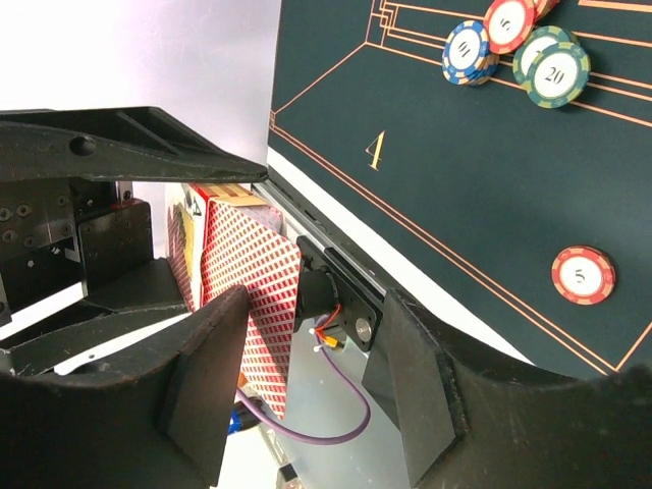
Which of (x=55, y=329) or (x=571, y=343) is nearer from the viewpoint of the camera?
(x=55, y=329)

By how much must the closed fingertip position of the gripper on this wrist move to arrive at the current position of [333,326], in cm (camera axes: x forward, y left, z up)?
(41.7, -1.7, -9.9)

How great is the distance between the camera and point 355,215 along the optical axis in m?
0.50

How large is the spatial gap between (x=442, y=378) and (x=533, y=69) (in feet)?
0.87

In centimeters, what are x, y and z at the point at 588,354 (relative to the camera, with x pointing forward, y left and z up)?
(28.5, -19.0, -8.0)

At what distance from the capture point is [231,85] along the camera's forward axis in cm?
62.0

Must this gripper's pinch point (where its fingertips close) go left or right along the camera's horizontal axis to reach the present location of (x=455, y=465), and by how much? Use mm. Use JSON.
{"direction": "right", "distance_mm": 27}

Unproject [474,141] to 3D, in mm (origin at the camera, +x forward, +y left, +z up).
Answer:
(338, -127, 86)

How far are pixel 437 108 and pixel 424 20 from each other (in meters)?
0.08

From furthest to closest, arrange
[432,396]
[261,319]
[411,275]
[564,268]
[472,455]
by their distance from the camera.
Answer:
1. [411,275]
2. [564,268]
3. [261,319]
4. [432,396]
5. [472,455]

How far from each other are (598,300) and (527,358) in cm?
8.4

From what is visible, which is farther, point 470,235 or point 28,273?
point 470,235

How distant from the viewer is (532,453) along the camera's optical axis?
53mm

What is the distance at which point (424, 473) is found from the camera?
0.09m

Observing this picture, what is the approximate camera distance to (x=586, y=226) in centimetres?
27.3

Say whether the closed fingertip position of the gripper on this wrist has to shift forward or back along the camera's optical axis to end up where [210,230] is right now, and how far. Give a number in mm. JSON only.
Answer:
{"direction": "forward", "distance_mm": 23}

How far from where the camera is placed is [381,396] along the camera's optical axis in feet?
1.67

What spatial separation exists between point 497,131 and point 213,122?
1.521ft

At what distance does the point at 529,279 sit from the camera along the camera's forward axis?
31.5cm

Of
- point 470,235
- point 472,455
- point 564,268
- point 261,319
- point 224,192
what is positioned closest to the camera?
point 472,455

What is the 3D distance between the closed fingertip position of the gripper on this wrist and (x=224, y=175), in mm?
77

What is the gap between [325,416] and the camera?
65.0cm

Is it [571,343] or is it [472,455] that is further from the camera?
[571,343]

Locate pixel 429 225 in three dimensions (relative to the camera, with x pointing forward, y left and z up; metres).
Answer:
(0.396, -0.104, 0.017)

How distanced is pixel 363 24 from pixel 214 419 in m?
0.44

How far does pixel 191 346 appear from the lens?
3.44 inches

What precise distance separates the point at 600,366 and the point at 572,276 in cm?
6.6
